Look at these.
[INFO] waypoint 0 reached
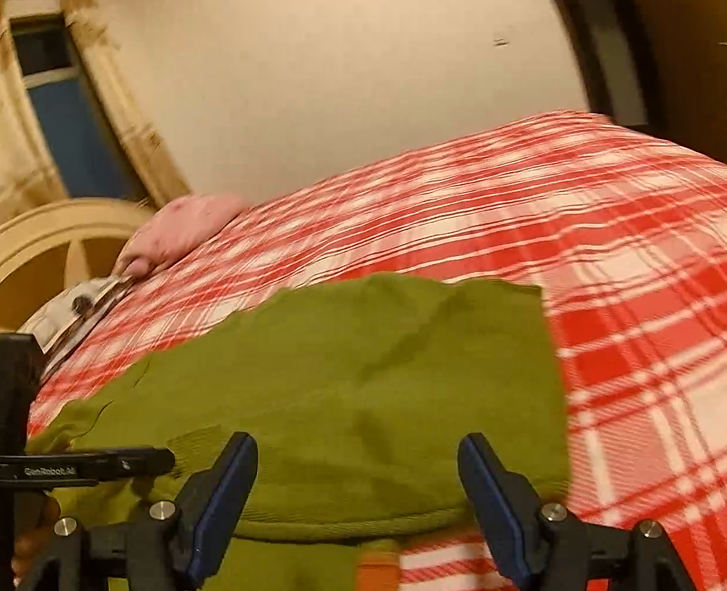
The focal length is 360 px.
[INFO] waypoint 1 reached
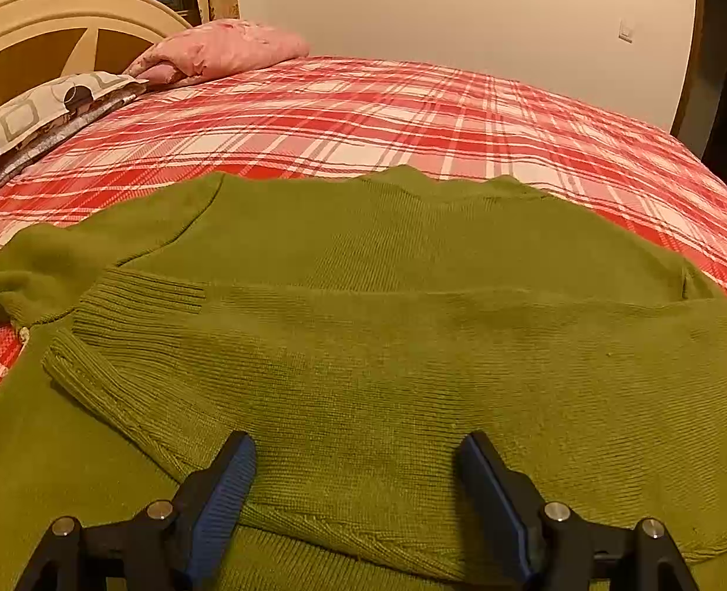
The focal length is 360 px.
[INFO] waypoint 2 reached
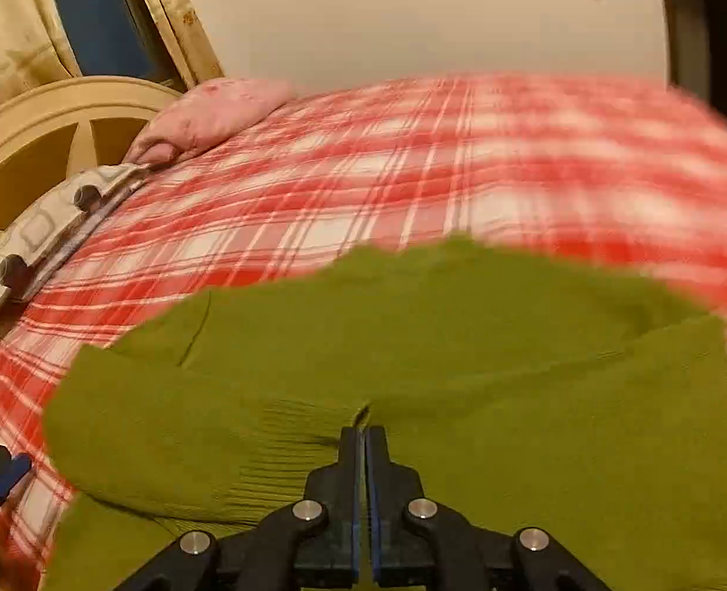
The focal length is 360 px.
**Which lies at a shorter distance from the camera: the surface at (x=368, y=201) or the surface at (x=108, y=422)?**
The surface at (x=108, y=422).

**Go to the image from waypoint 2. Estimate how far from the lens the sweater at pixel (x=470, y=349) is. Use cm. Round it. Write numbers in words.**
Nineteen centimetres.

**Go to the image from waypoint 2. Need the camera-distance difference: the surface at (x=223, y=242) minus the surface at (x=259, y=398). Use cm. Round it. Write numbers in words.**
Eighteen centimetres.

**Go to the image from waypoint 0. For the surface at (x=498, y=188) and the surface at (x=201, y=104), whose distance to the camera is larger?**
The surface at (x=201, y=104).

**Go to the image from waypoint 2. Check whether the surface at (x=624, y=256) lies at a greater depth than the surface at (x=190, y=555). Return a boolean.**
True

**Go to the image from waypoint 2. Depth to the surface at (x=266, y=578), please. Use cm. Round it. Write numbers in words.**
Five centimetres.

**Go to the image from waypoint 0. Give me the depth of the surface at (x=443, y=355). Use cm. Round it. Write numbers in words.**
Twenty-two centimetres.

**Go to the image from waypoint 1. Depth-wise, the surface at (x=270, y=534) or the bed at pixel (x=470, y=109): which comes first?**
The surface at (x=270, y=534).

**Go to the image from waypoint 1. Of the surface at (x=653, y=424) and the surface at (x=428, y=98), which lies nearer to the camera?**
The surface at (x=653, y=424).

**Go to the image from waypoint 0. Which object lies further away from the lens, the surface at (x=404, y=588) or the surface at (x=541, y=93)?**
The surface at (x=541, y=93).

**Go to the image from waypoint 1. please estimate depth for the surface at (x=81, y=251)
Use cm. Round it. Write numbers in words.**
Eighteen centimetres.

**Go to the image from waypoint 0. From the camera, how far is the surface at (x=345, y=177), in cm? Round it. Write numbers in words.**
One hundred eighteen centimetres.

